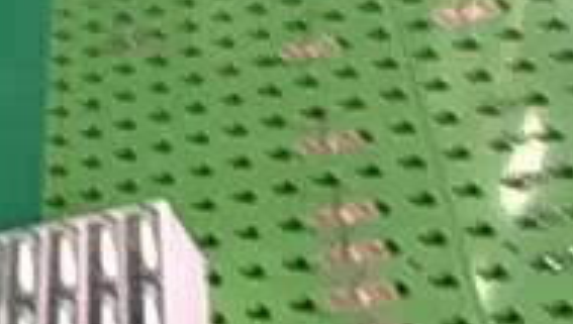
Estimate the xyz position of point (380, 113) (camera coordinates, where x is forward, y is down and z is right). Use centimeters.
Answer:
(82.4, -5.6, 11.0)

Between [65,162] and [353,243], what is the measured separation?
1.324 feet

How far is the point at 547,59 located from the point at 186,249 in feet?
1.58

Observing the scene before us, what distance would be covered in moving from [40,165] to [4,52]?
0.15 m

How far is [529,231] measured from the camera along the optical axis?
28.16 inches

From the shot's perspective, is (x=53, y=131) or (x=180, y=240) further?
(x=53, y=131)

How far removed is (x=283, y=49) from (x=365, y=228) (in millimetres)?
288

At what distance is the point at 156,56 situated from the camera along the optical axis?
3.077 ft

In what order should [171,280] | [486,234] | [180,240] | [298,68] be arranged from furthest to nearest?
[298,68] > [486,234] > [180,240] > [171,280]

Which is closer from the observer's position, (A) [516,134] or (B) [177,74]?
(A) [516,134]

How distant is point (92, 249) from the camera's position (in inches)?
24.05

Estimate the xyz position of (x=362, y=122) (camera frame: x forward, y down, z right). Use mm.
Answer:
(822, -46, 88)

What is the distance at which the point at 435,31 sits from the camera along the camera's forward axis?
87.6 cm

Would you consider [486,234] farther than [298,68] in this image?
No

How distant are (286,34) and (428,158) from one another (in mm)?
271

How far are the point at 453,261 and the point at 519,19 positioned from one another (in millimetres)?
335

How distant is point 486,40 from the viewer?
856 mm

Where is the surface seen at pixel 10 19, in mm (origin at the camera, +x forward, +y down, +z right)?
(881, -196, -379)

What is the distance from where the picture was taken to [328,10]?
927 mm

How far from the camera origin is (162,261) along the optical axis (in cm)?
58.5

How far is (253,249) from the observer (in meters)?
0.75

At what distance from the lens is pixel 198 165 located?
828mm

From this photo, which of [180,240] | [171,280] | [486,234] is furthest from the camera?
[486,234]
